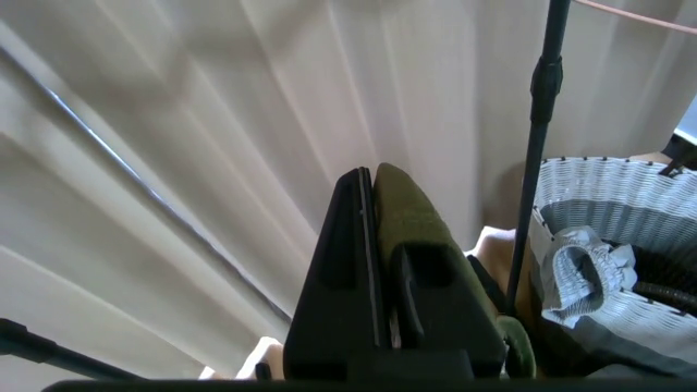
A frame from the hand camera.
Q1. Tell me which of pixel (35, 229) and pixel (516, 69) is more distant from the lens.
A1. Pixel (516, 69)

Q2. Let me know the depth of pixel (293, 152). Answer in mm.
A2. 700 millimetres

Q3. Which object lies further away from the lens, pixel (169, 245) or pixel (567, 148)?
A3. Pixel (567, 148)

Q4. How far is pixel (638, 111) from where the picture was taken in mm?
A4. 1027 millimetres

